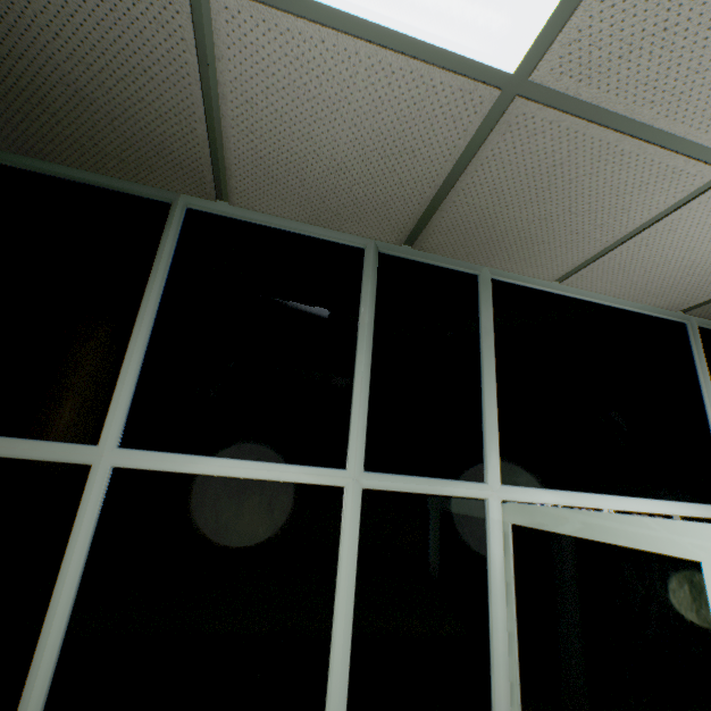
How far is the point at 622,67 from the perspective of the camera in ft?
3.76

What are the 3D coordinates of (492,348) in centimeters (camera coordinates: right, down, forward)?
(76, -4, 202)

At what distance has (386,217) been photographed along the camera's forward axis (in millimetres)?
1856

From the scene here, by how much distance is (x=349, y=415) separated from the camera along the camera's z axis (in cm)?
172

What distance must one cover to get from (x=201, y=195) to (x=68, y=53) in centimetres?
66

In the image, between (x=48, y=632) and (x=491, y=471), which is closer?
(x=48, y=632)

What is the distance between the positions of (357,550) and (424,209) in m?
1.59

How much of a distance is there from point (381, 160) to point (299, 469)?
53.4 inches

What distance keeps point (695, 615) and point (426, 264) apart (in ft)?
5.71

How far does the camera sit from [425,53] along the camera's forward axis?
116 centimetres

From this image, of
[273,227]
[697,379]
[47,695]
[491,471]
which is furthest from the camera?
[697,379]

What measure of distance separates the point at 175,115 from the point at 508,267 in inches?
71.8

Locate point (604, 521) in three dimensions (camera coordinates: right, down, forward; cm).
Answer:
(84, 56, 122)

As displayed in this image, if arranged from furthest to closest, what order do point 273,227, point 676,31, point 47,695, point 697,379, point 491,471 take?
1. point 697,379
2. point 273,227
3. point 491,471
4. point 47,695
5. point 676,31

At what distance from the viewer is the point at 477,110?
4.29 ft

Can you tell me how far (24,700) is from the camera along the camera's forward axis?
44.6 inches

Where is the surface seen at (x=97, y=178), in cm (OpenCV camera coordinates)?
(-122, -83, 172)

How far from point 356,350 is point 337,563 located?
955 mm

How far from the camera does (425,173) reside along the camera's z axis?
1580 mm

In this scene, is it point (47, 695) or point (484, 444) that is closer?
point (47, 695)

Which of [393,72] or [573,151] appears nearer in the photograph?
[393,72]

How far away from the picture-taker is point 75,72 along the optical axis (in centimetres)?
129

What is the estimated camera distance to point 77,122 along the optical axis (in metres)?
1.48
